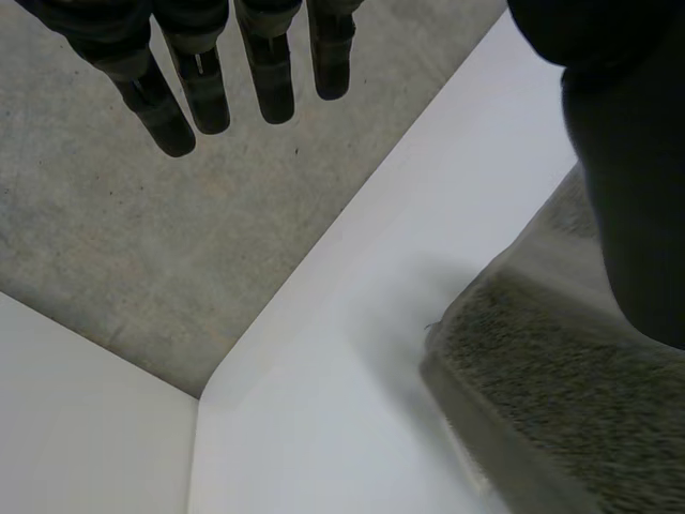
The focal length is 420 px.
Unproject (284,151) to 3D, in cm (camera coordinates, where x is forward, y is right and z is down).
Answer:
(55.2, -7.8, -14.3)

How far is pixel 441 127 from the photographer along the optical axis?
492mm

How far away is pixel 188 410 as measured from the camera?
54.2 centimetres

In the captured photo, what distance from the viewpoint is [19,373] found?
41.3 cm

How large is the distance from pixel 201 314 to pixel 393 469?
1.367 feet

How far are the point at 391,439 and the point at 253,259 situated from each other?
382 mm

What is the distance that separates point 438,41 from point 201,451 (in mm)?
593

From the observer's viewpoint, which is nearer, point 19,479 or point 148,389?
point 19,479

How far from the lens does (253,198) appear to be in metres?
0.556

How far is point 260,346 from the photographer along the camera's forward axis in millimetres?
513

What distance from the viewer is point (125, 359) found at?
56.7 centimetres

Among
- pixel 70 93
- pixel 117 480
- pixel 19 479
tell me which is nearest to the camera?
pixel 19 479

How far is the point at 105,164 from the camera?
502 millimetres

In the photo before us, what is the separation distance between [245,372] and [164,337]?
0.496 feet

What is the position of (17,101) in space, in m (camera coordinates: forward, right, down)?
(0.465, -0.364, -0.178)

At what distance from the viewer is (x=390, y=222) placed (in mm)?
444

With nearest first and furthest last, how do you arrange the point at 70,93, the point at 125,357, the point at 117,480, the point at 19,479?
the point at 19,479
the point at 117,480
the point at 70,93
the point at 125,357

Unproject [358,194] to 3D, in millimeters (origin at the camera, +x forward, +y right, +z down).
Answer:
(582, 20, -92)

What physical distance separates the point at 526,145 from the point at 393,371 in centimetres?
20.3

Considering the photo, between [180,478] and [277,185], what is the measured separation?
1.178 ft

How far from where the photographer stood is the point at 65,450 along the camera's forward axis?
1.227 feet

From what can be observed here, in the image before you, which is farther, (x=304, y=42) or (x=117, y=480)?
(x=304, y=42)
